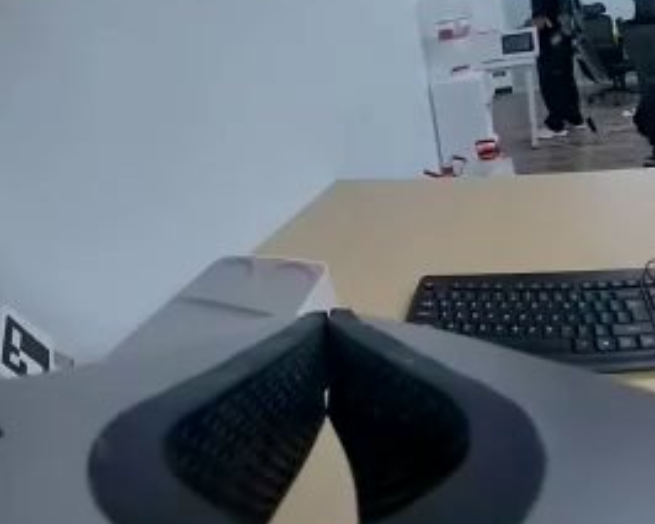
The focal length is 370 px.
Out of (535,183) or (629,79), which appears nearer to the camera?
(535,183)

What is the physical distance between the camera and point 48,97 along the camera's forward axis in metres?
0.387

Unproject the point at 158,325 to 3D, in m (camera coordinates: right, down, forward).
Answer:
(-0.211, 0.089, 0.474)

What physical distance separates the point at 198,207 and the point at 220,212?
5.5cm

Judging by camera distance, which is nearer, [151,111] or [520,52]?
[151,111]

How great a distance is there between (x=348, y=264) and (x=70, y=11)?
1.935 feet

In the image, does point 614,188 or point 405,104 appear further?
point 405,104

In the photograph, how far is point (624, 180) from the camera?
0.644 meters

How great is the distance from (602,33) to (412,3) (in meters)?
3.291

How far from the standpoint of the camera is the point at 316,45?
34.92 inches

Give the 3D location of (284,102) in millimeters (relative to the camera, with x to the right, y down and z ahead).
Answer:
(-104, -366, 809)

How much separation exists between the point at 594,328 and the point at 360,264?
370mm

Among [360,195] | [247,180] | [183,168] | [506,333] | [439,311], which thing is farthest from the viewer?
[360,195]

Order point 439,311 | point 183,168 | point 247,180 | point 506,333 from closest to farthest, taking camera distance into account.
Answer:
1. point 506,333
2. point 439,311
3. point 183,168
4. point 247,180

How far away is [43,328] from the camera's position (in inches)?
17.53

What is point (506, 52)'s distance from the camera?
2.513m

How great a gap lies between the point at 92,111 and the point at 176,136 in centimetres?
15.3

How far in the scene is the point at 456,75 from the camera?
67.27 inches

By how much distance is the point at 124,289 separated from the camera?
1.788ft

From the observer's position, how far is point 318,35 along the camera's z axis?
894 millimetres

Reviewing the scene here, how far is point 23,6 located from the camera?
31.9 centimetres

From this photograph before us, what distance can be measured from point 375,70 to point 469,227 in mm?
848

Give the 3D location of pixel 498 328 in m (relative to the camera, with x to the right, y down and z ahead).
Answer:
(0.198, 0.086, 0.434)
